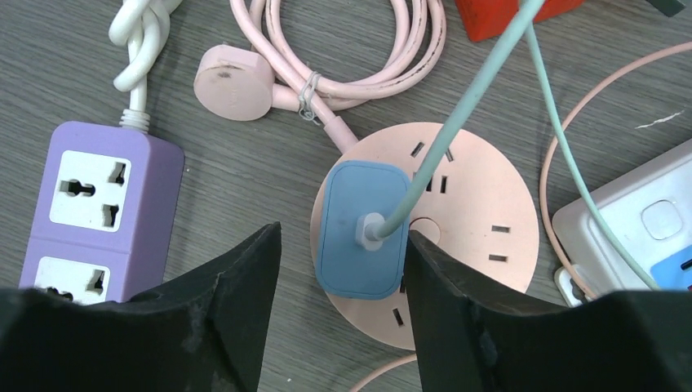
Measure the sideways offset of the round pink socket disc from the jaws. In meters, please. Tell me briefly.
Answer: Close to 0.059 metres right.
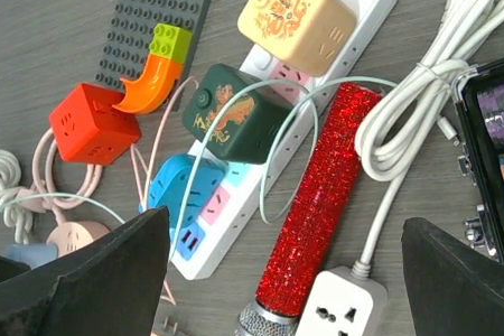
Measure the sideways offset of the white multi-socket strip at (x=345, y=305) from the jaws. In meters, please. Tell me briefly.
Answer: Close to 0.041 metres right.
